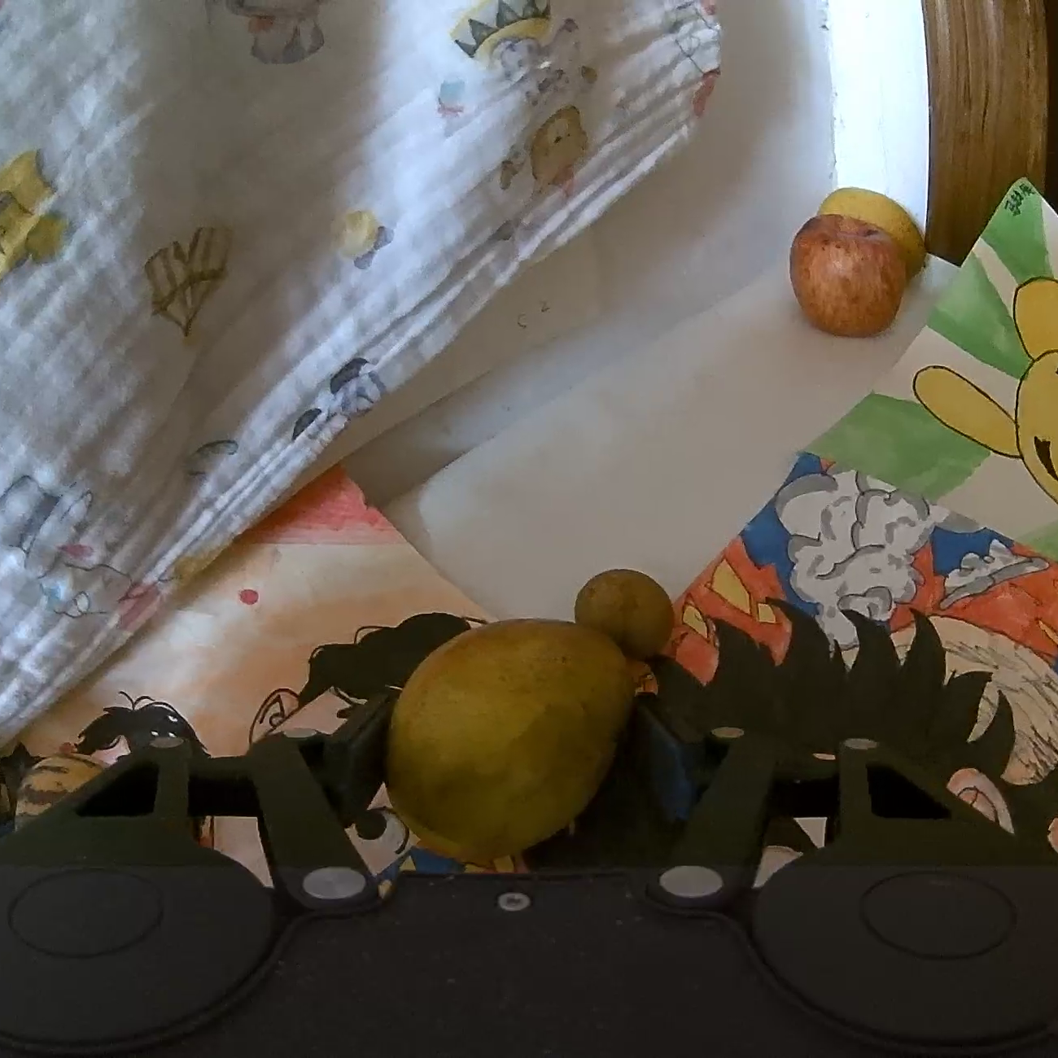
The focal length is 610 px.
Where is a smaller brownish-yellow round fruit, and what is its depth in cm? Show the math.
Location: (623, 611)
Endpoints: (587, 583), (670, 636)
Apparent size = sqrt((670 - 587)^2 + (636 - 583)^2) = 98 px
Actual size ≈ 2.9 cm
Distance = focal length * actual size / apparent size = 610 * 2.9 / 98 = 18.1 cm
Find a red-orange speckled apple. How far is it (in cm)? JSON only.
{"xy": [847, 275], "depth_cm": 23.6}
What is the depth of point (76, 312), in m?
0.116
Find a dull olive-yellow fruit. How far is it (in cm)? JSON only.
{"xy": [508, 737], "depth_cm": 12.2}
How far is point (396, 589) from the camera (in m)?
0.218
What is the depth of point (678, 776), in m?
0.098
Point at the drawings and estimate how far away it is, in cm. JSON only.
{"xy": [915, 619], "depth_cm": 16.3}
